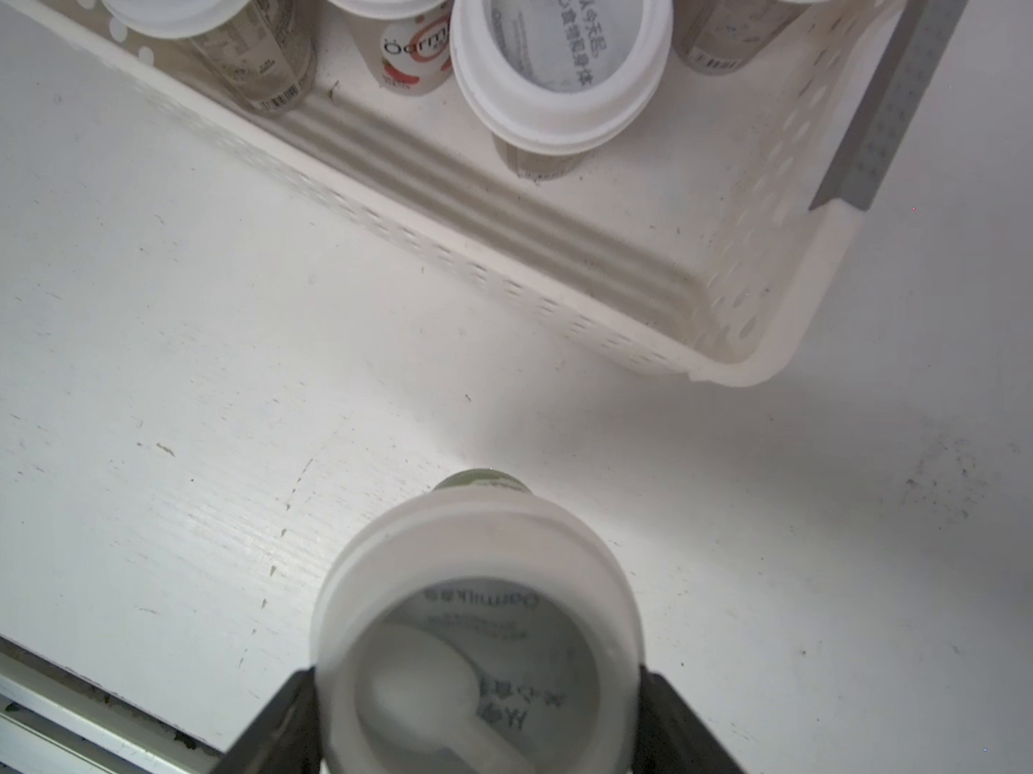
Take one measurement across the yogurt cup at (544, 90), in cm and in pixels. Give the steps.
Physical span ≈ 6.3 cm
Edge pixels: (461, 90), (654, 90)
Apparent span = 654 - 461 = 193 px
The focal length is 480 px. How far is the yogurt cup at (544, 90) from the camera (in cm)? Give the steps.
Distance = focal length * physical span / apparent span = 480 * 6.3 / 193 = 15.7 cm
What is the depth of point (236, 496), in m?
0.239
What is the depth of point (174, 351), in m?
0.239
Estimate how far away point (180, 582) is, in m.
0.240
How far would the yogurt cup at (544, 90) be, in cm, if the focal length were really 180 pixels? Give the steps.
Distance = focal length * physical span / apparent span = 180 * 6.3 / 193 = 5.9 cm
